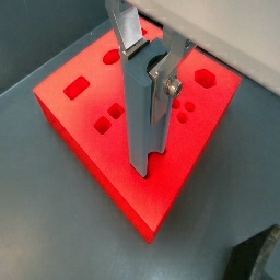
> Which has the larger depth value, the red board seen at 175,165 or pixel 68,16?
pixel 68,16
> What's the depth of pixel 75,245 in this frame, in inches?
8.0
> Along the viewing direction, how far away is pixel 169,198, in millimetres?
179
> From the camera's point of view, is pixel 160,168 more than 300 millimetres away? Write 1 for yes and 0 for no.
0
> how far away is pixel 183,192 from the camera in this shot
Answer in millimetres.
234
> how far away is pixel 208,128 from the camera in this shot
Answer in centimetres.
22.1
